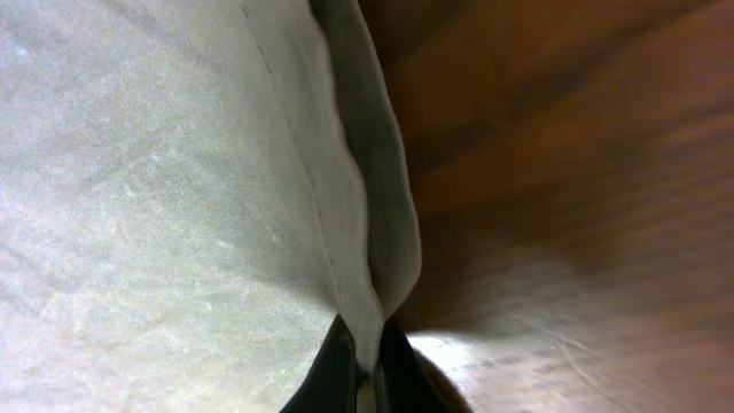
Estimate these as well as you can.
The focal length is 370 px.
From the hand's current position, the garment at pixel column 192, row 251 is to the left.
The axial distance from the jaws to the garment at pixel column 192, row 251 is 1.4cm.
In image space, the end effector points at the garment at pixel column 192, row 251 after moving up.
